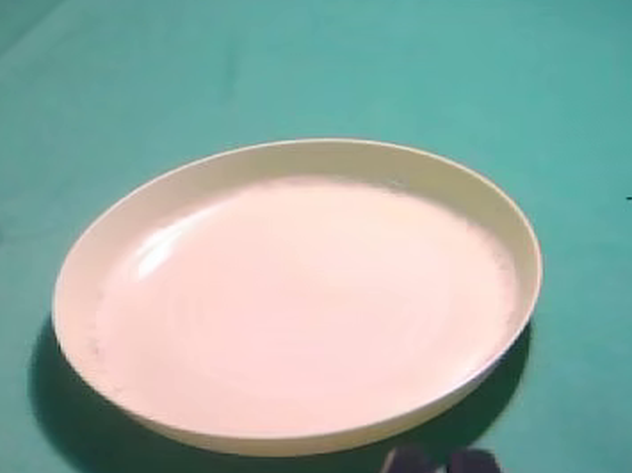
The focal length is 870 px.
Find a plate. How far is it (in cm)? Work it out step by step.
Location: (289, 296)
Edge pixels: (54, 296), (536, 296)
Size in pixels = 536 - 54 = 482 px
Real size ≈ 17.5 cm
Distance from the camera = focal length × real size / size in pixels = 870 × 17.5 / 482 = 31.6 cm
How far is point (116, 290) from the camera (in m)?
0.343
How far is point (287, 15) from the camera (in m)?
0.586
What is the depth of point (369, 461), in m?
0.281
